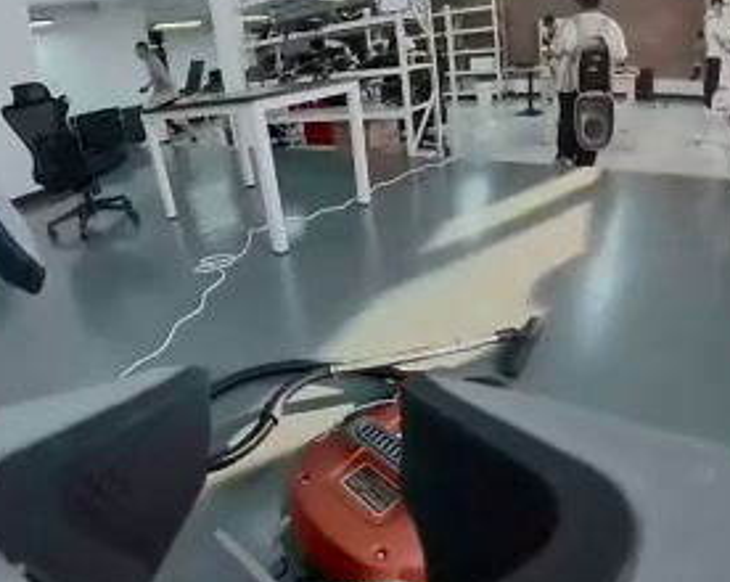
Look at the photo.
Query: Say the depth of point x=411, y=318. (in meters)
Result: Depth: 1.33 metres.
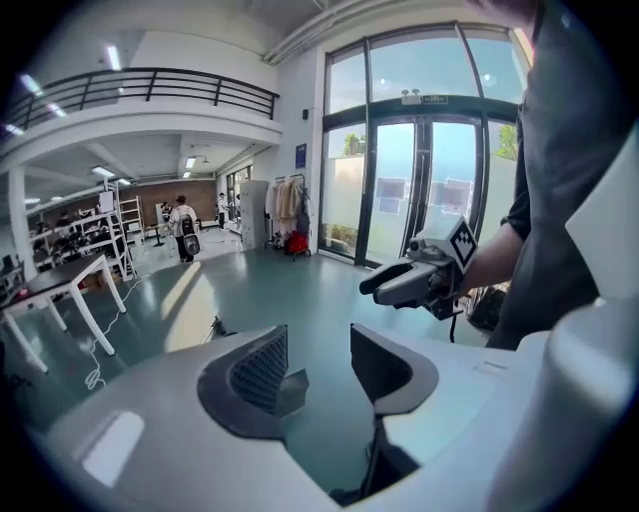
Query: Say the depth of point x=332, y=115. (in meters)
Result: Depth: 2.13 metres.
